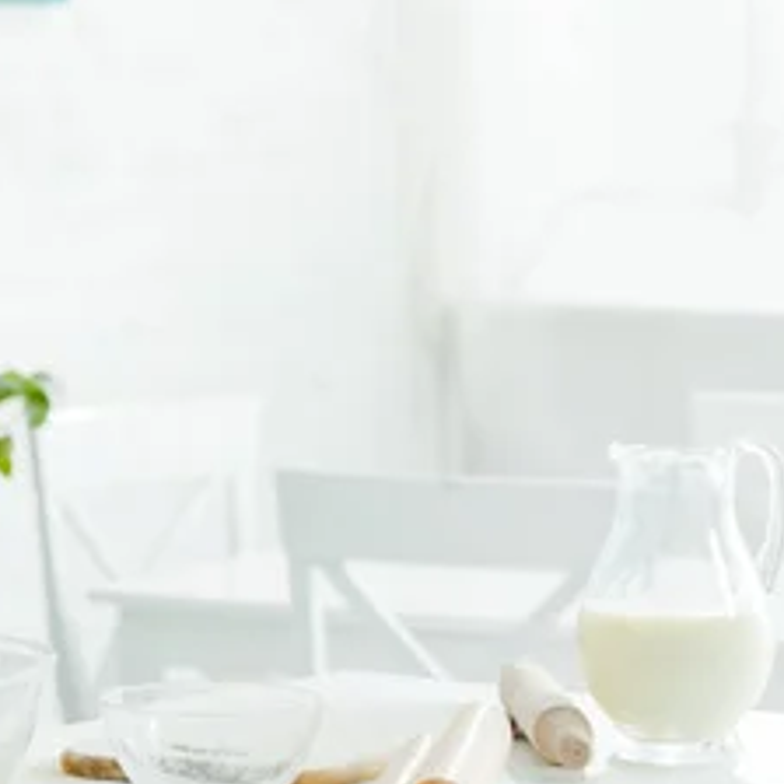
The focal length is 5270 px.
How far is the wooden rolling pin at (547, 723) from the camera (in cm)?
372.4
